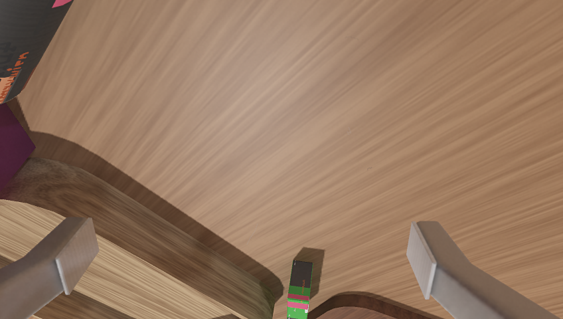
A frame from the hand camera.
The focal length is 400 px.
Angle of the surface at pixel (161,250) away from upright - 0 degrees
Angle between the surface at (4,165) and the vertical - 0 degrees
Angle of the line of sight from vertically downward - 47 degrees
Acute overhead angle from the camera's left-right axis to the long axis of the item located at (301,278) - 90 degrees
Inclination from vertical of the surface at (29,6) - 39 degrees
